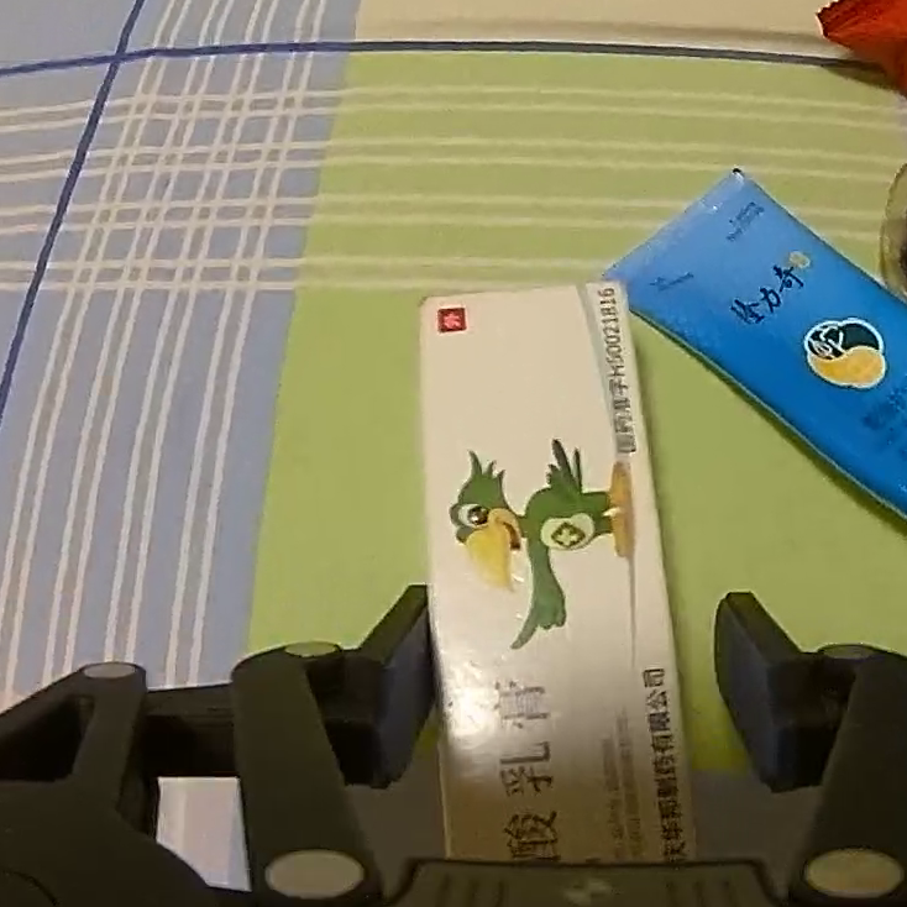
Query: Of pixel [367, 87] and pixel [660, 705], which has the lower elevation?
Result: Pixel [367, 87].
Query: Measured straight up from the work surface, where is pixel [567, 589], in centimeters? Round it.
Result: About 3 centimeters.
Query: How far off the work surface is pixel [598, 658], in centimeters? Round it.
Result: About 3 centimeters.
